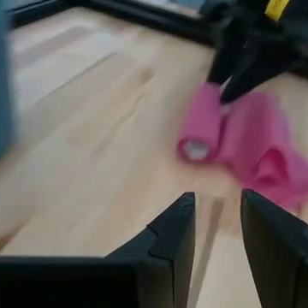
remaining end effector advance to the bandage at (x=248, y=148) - 18.0 centimetres.
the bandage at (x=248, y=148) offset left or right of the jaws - Right by 4.5 centimetres.
